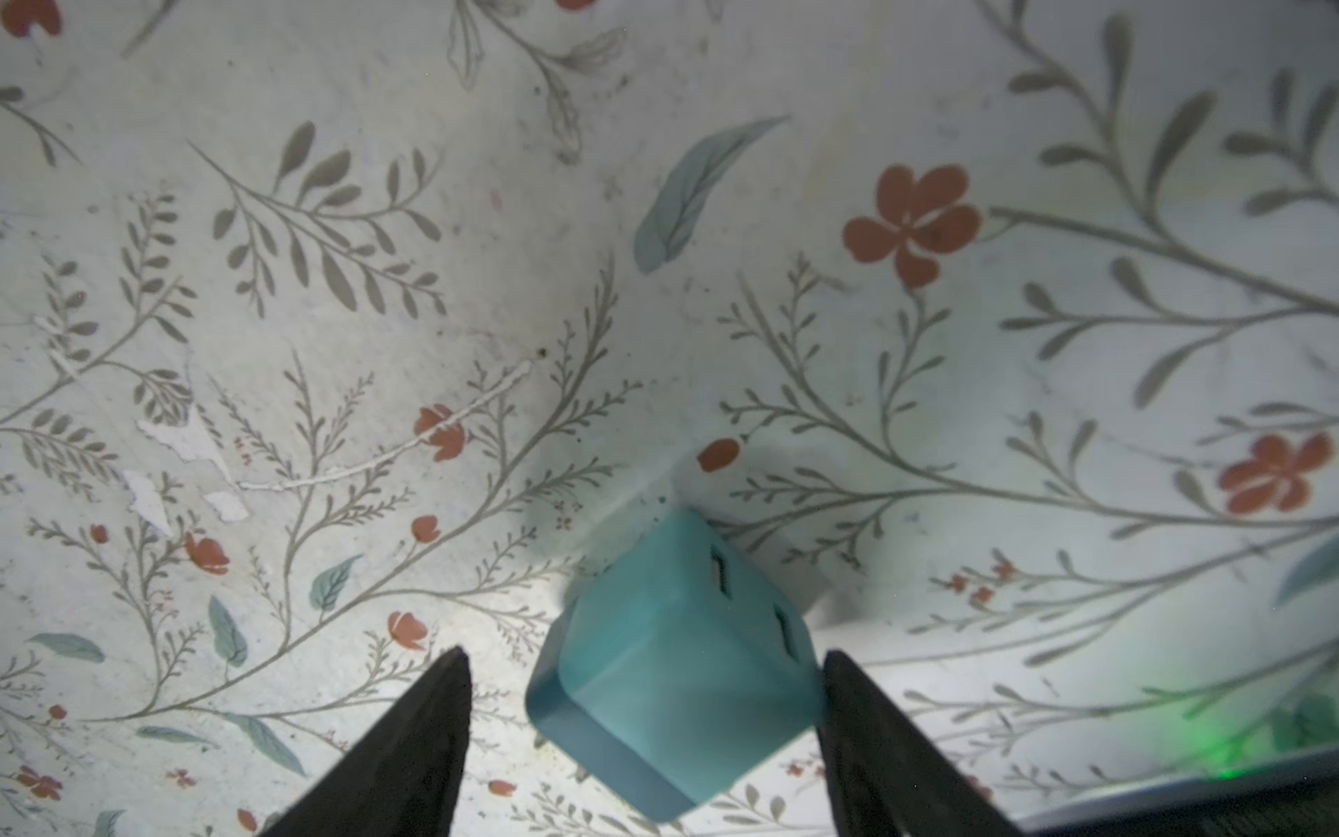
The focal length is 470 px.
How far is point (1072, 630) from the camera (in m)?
0.10
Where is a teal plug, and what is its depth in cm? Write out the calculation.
Location: (676, 681)
Endpoints: (590, 772), (770, 583)
Size in pixels = √((770 - 590)² + (772 - 583)²) = 261 px
Physical size ≈ 4.9 cm
Depth = focal length × physical size / size in pixels = 470 × 4.9 / 261 = 8.8 cm
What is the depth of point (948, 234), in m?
0.08
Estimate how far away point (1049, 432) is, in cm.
8.5
